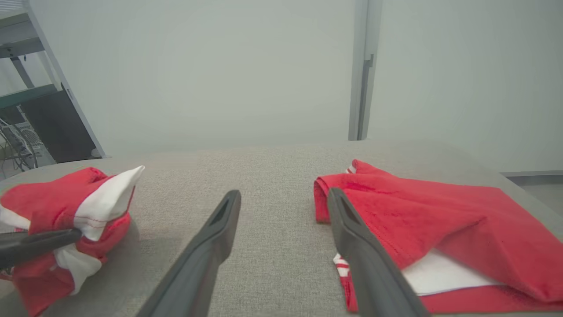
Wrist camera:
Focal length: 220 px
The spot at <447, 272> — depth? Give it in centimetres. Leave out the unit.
17.6
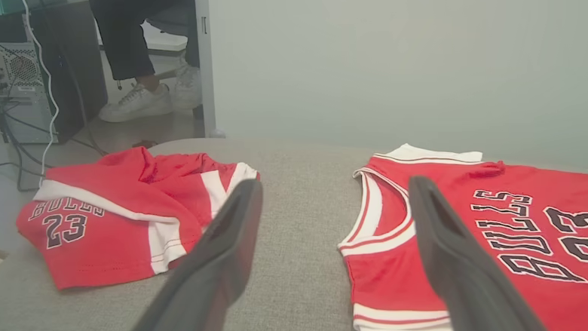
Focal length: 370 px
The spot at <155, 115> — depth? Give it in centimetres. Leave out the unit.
193.9
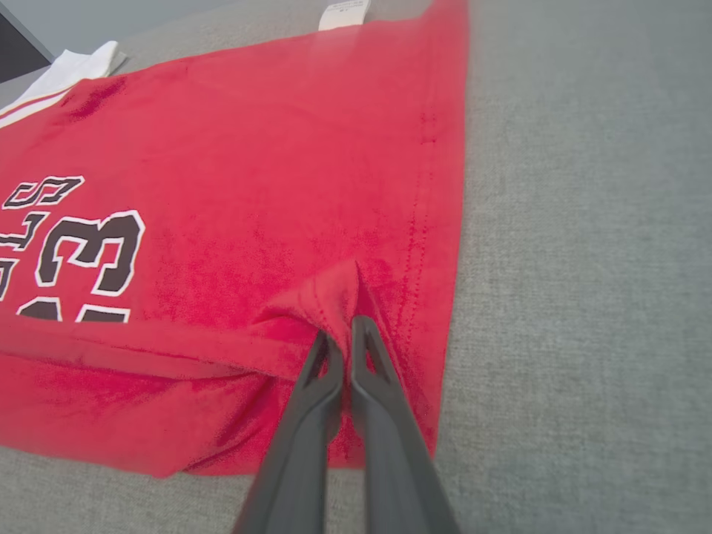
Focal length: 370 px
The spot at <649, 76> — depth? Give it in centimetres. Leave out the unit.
15.5
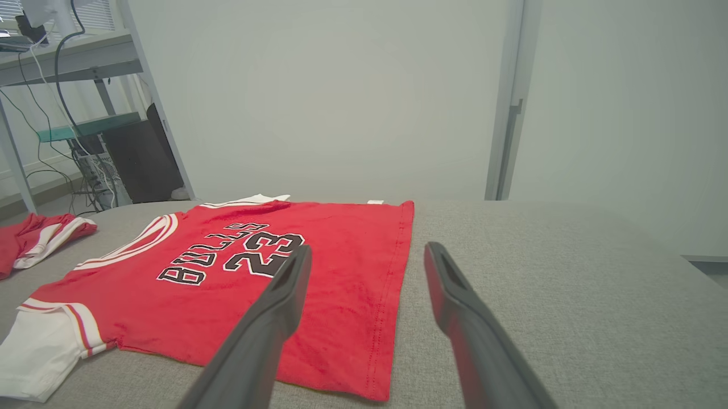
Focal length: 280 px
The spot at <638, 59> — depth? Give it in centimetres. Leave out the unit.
59.0
